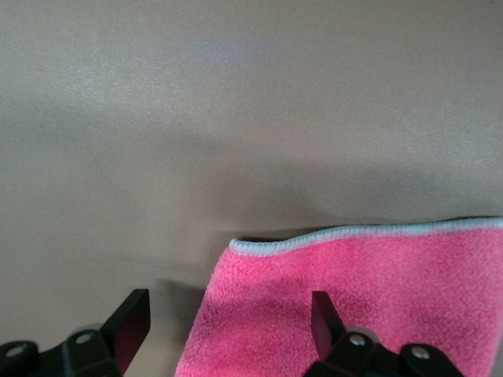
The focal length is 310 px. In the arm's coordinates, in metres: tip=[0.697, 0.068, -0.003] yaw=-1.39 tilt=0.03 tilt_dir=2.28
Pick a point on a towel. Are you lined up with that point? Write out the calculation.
Towel: pixel (420, 283)
Spot straight below the gripper: (233, 300)
Offset right in the picture ≈ 0.098 m
Offset up in the picture ≈ 0.011 m
Picture right, in the arm's axes = (cos(yaw), sin(yaw)) = (cos(-1.39), sin(-1.39)) = (0.180, -0.984)
Picture up, in the arm's axes = (-sin(yaw), cos(yaw)) = (0.984, 0.180)
Move = offset right × picture right + offset up × picture up = 0.098 × (0.180, -0.984) + 0.011 × (0.984, 0.180) = (0.028, -0.094) m
Goal = tip + move = (0.697, 0.068) + (0.028, -0.094) = (0.725, -0.026) m
Length of the move = √(0.028² + (-0.094)²) = 0.098 m
Lined up (within 0.02 m)? 0.098 ≥ 0.02, so no
